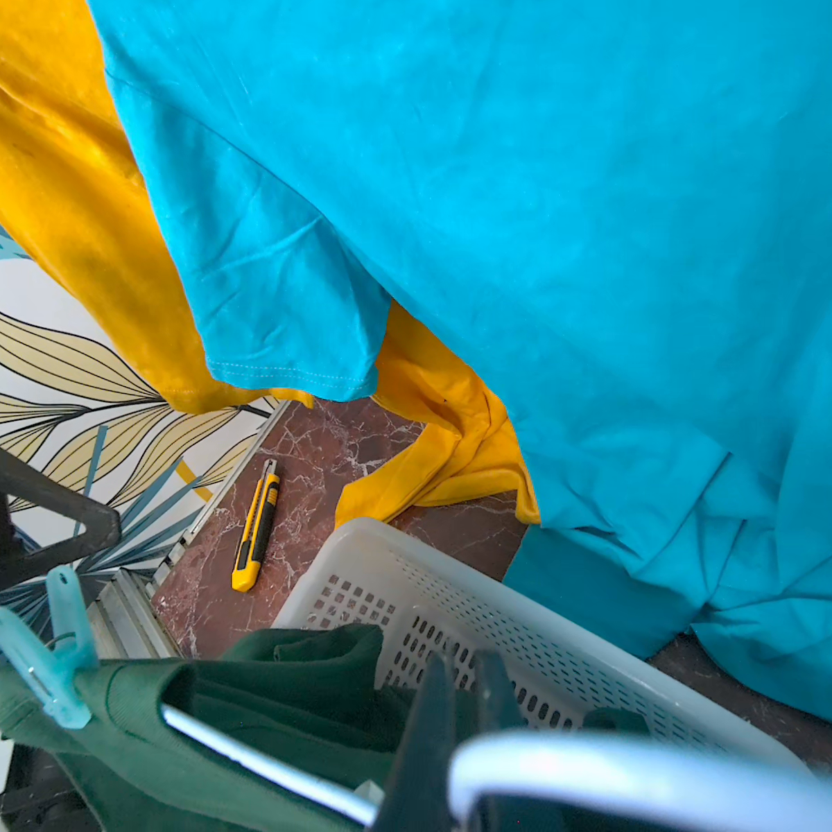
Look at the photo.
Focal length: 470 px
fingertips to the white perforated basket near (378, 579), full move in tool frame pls 0.075 meters left, 0.218 meters down and 0.240 meters forward
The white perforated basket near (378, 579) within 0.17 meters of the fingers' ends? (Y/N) N
